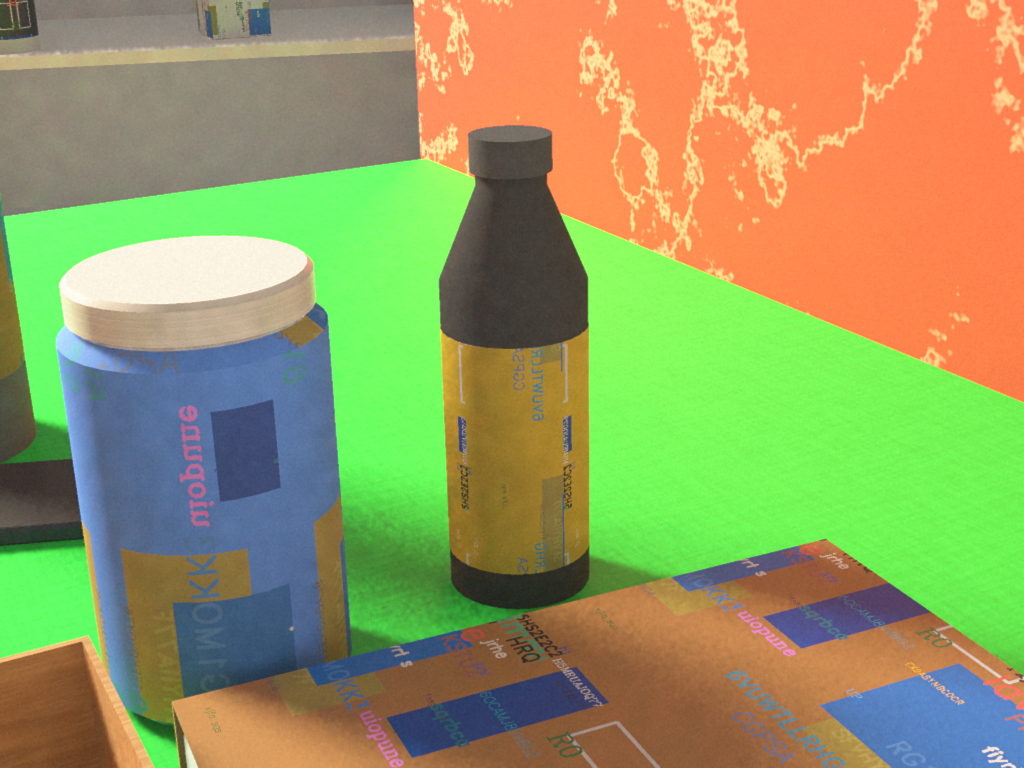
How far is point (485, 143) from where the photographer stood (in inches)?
19.68

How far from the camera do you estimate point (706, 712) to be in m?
0.434

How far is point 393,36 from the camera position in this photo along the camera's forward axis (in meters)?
1.568

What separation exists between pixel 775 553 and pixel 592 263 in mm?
474

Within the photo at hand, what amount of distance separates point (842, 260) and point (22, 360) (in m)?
0.450

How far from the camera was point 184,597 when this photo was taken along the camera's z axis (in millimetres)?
455

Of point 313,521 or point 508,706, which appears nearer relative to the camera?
point 508,706

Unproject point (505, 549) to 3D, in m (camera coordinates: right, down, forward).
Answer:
(-0.002, 0.062, 0.540)

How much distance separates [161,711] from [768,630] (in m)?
0.201

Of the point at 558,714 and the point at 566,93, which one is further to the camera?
the point at 566,93

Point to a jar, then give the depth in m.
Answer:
(205, 464), 0.439 m

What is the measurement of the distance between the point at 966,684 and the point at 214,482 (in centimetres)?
23.9

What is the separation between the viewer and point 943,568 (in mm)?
571

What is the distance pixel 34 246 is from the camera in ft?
3.441

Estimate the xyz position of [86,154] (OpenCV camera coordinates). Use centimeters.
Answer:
(-54.3, -29.3, 184.4)

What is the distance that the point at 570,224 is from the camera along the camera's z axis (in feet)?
3.518

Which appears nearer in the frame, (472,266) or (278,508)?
(278,508)

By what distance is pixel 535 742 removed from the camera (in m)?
0.422
